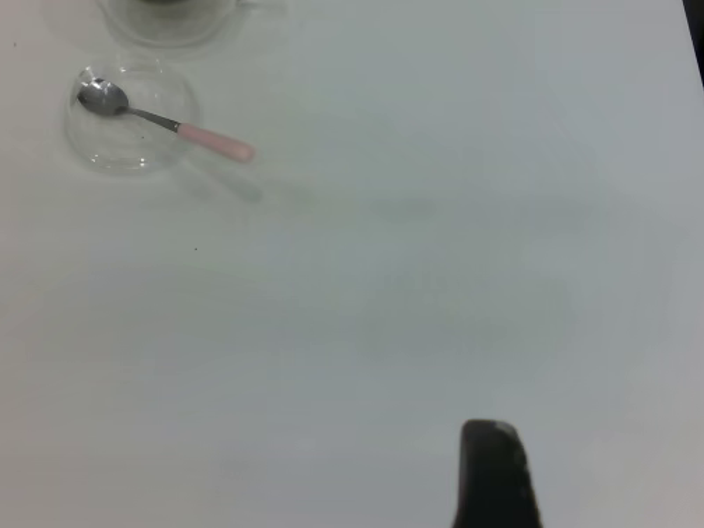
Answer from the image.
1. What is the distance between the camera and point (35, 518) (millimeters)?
~443 millimetres
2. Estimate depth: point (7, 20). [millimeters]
~597 millimetres
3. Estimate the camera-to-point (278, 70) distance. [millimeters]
~588 millimetres
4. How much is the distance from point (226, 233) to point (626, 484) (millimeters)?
~271 millimetres
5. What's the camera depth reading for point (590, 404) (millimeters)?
~484 millimetres
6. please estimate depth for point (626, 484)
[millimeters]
~464 millimetres
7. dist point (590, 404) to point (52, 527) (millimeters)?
~296 millimetres
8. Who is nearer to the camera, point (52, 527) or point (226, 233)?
point (52, 527)
